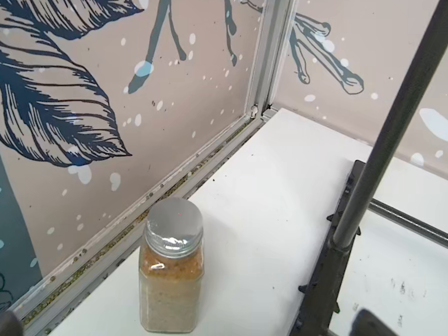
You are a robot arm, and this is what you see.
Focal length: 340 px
Please tell me the depth of the spice jar at column 170, row 273 as seen from the camera. Answer in centimeters. Digits only.
24.5
What gripper opening do I need for the spice jar at column 170, row 273? Answer in centimeters. Digits only.
4.9
